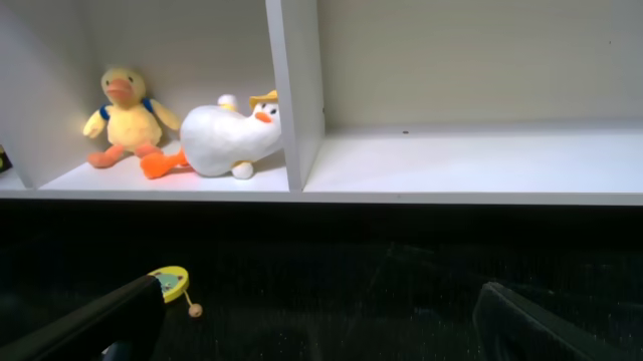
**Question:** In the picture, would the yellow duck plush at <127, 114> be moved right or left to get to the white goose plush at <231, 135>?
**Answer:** right

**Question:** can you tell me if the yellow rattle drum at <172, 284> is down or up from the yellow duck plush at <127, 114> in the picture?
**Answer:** down

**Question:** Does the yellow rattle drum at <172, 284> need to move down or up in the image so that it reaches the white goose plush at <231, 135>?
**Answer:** up

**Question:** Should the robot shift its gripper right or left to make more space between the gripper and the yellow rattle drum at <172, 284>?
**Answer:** right

